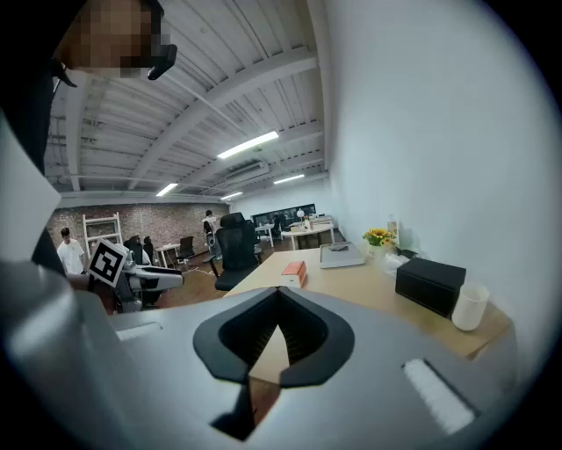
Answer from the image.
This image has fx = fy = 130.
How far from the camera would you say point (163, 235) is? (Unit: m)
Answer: 3.685 m.
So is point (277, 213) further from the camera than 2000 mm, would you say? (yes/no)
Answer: Yes.
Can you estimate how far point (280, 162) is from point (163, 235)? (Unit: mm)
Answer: 4805 mm.
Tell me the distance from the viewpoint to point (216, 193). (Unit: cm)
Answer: 492.9 cm.
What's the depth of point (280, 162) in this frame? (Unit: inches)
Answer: 171.1 in.
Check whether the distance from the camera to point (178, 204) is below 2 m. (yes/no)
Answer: No.
